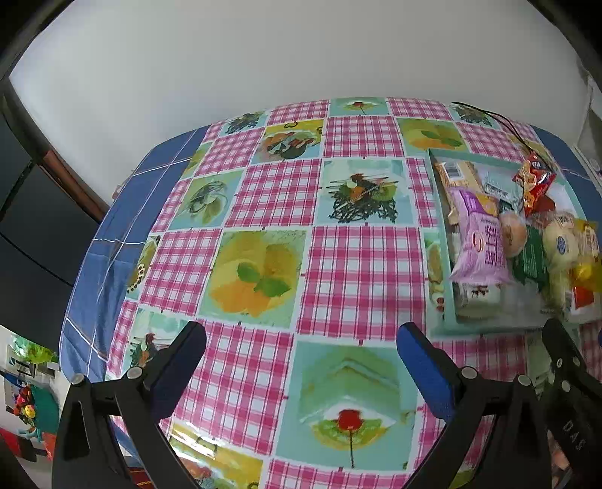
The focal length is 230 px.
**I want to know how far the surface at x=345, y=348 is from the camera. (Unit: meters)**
Roughly 0.195 m from the viewpoint.

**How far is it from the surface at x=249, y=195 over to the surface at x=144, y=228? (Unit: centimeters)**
Around 22.9 cm.

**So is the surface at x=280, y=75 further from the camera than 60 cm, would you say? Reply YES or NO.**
NO.

